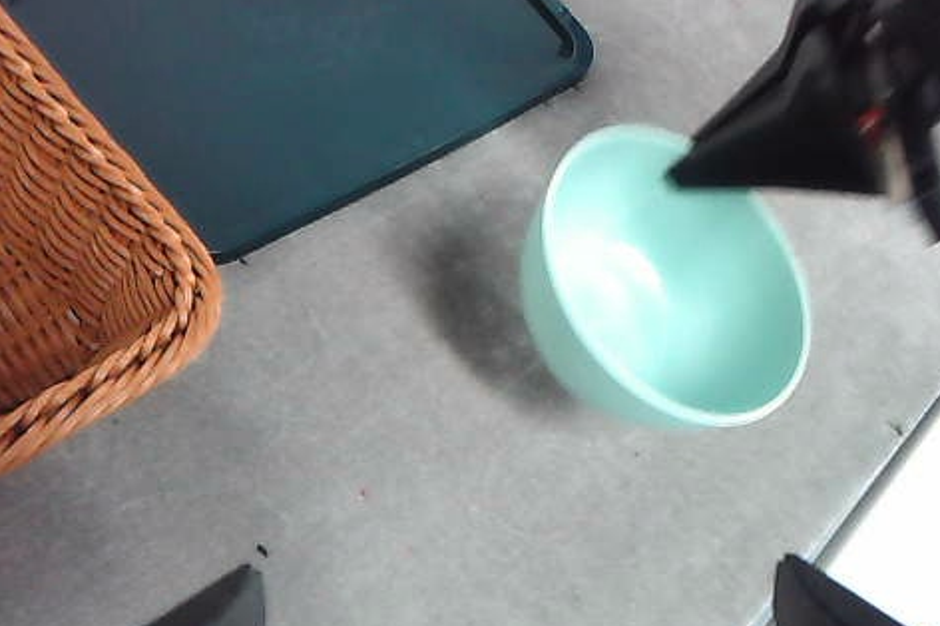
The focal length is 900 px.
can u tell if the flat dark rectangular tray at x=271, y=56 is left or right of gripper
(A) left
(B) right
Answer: A
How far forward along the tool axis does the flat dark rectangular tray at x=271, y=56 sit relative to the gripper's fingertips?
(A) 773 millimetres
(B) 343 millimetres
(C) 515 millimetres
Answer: B
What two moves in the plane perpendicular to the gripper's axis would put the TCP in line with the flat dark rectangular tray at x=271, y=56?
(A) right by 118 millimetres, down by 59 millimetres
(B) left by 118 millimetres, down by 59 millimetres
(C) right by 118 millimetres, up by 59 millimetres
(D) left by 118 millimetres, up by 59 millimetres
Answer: D
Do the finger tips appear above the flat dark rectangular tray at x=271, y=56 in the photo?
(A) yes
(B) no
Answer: B
